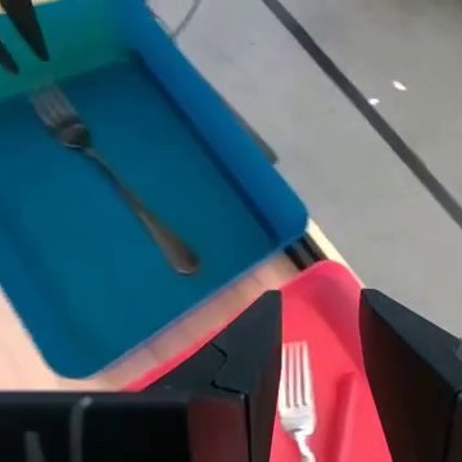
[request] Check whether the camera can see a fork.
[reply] Yep
